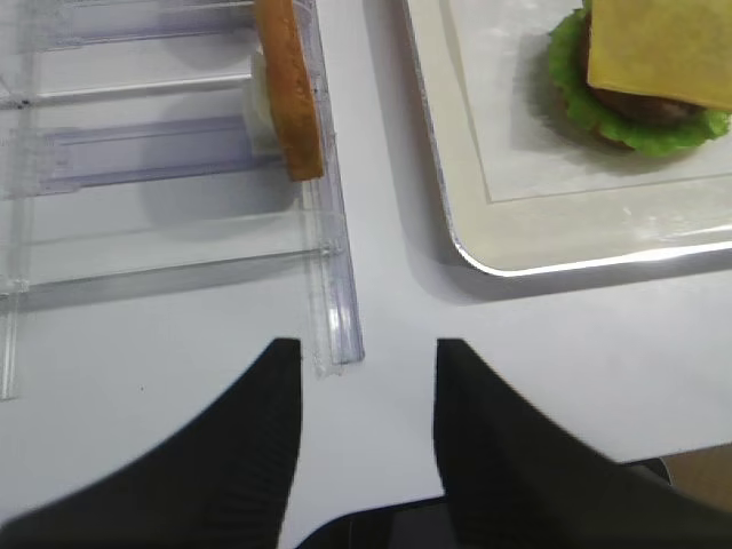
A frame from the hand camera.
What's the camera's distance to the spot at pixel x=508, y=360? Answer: 30.1cm
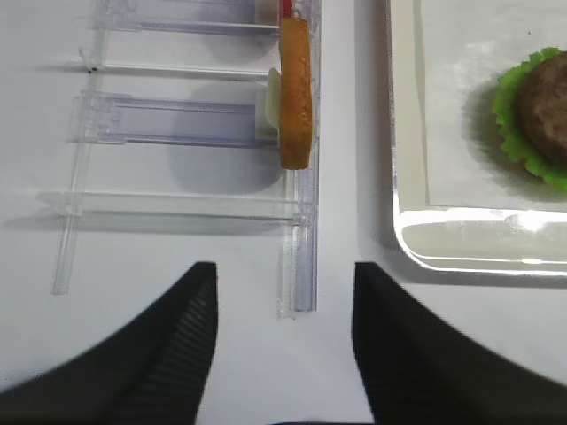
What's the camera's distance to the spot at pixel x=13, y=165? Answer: 33.0cm
